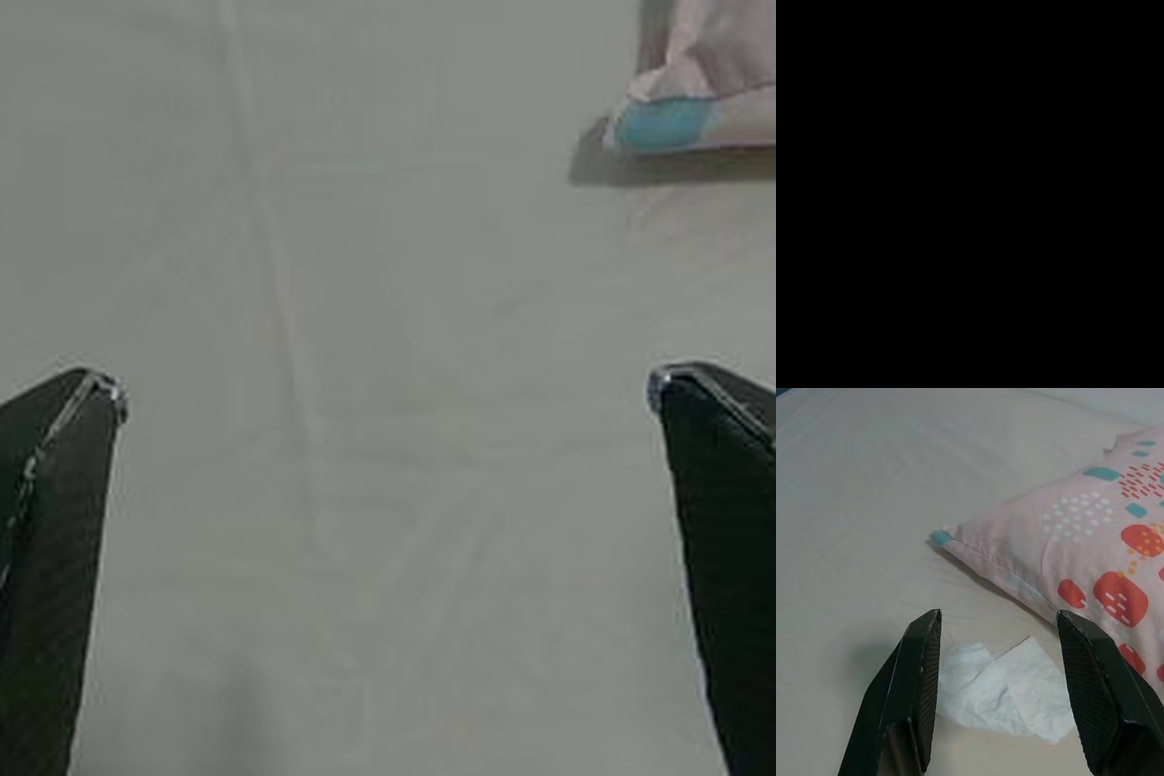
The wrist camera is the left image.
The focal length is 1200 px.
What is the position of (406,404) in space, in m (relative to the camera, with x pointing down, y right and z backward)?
(0.005, 0.006, -0.409)

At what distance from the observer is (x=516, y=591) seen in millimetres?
370

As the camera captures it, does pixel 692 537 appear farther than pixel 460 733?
No

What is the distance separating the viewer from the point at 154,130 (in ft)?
1.654

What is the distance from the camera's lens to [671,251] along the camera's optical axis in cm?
41.0

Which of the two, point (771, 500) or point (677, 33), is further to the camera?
point (677, 33)

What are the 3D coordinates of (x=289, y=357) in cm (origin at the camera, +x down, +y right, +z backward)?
(-1.1, -3.5, -43.0)

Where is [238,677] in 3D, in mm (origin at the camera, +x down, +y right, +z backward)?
(89, -47, -380)

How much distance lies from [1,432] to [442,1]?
0.443 meters

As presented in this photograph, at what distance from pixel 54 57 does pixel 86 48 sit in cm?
1.7

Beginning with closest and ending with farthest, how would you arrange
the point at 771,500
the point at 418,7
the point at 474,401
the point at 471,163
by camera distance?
1. the point at 771,500
2. the point at 474,401
3. the point at 471,163
4. the point at 418,7

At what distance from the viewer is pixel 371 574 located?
38.4 centimetres

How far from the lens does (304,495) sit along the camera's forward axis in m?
0.402

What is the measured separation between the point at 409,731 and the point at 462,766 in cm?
1.8

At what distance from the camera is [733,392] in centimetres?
10.2

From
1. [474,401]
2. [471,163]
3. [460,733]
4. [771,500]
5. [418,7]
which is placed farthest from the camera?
[418,7]

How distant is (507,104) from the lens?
46.0cm

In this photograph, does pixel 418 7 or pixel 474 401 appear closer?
pixel 474 401

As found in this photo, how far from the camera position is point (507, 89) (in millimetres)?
463

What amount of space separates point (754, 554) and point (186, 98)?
0.453 m

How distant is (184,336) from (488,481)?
13.2cm

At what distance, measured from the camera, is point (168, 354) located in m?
0.444

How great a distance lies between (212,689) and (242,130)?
0.229m
